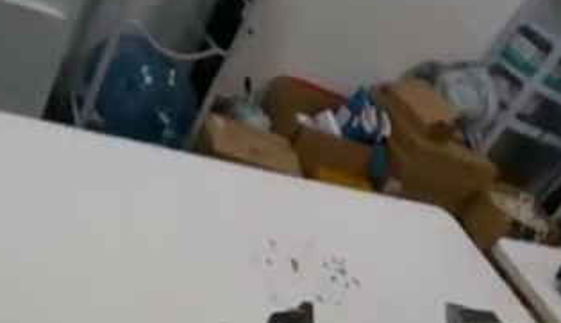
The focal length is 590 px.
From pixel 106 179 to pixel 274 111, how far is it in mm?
1716

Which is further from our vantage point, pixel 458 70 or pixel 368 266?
pixel 458 70

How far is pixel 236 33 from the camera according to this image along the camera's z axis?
70.05 inches

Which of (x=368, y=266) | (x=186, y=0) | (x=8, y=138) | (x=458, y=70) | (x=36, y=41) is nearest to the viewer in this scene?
(x=8, y=138)

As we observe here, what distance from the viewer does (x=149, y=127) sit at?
1757 millimetres

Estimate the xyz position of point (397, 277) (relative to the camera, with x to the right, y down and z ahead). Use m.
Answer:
(0.127, 0.125, 0.620)

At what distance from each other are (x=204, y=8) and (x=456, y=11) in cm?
107.3

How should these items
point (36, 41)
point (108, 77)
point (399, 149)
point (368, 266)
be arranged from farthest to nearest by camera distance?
point (399, 149) > point (108, 77) > point (36, 41) > point (368, 266)

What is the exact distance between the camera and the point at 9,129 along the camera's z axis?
1.707 ft

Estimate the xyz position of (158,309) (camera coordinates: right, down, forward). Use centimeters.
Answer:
(-8.6, 10.6, 43.0)

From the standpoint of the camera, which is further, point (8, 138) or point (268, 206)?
point (268, 206)

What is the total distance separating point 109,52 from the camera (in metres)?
1.668

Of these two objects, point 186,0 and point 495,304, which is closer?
point 495,304

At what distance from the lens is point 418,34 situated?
8.019ft

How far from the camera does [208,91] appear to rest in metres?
1.851

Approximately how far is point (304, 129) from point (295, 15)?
0.449 meters

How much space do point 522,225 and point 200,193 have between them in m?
2.009

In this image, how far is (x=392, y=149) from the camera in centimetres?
223.8

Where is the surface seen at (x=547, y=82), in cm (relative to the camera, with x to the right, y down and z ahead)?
(118.8, -35.0, 249.2)

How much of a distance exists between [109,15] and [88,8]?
63 mm

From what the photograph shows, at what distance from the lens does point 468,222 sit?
2362 millimetres

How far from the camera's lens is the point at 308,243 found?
0.592 m

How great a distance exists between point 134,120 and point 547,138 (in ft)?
6.198
